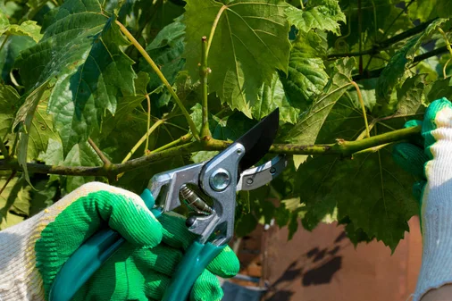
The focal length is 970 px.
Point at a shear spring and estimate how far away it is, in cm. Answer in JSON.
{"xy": [194, 201], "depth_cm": 72.0}
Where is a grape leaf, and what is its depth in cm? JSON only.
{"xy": [91, 88], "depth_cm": 75.4}
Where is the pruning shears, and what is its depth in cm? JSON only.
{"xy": [203, 221], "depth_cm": 71.9}
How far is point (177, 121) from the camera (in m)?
0.899
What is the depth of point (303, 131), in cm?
78.5
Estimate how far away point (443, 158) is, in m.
0.706
